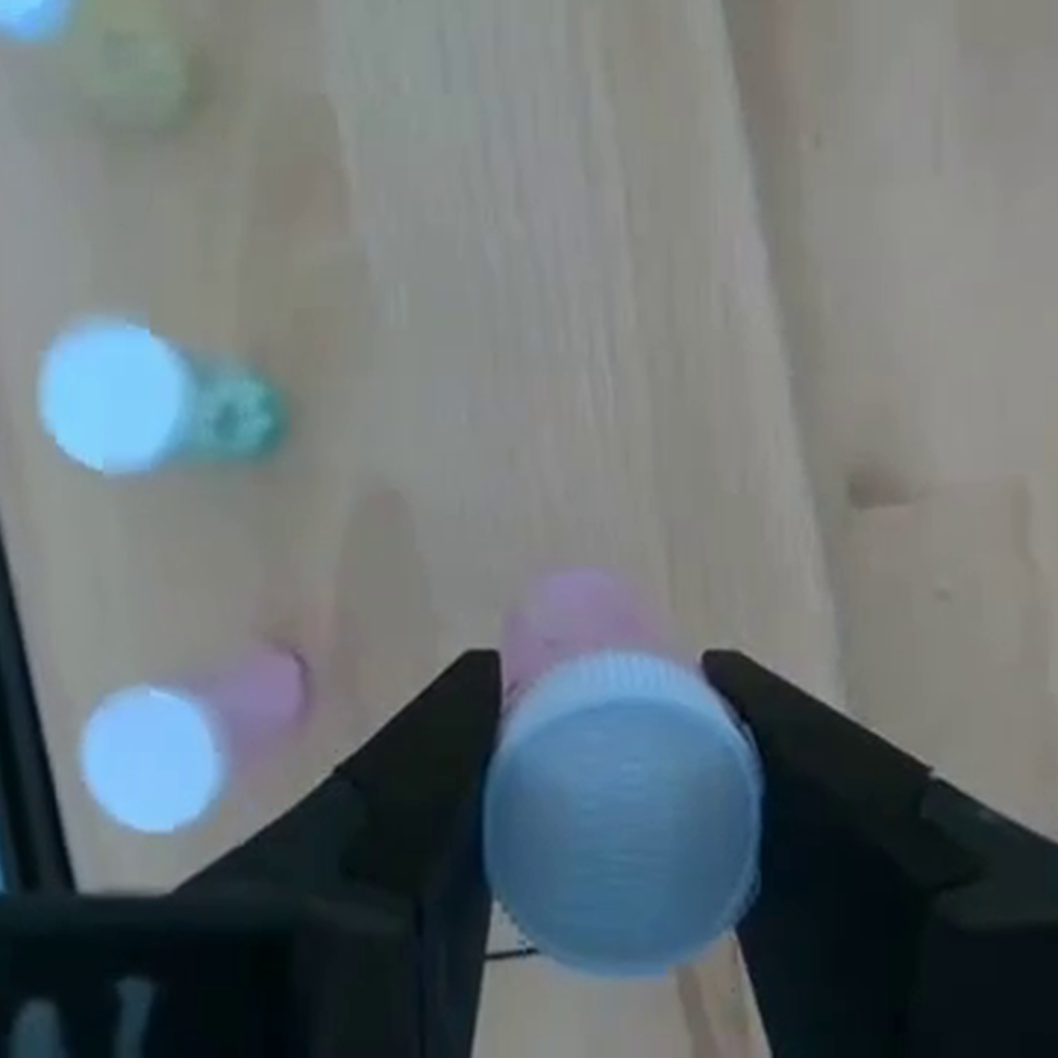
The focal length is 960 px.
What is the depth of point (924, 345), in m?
0.257
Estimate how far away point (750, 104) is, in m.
0.257
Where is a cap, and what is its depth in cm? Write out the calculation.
Location: (621, 841)
Opposite edges: (623, 653), (623, 974)
Apparent span = 974 - 653 = 321 px
Physical span ≈ 2.7 cm
Depth = focal length × physical span / apparent span = 960 × 2.7 / 321 = 8.1 cm
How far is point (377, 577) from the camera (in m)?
0.230
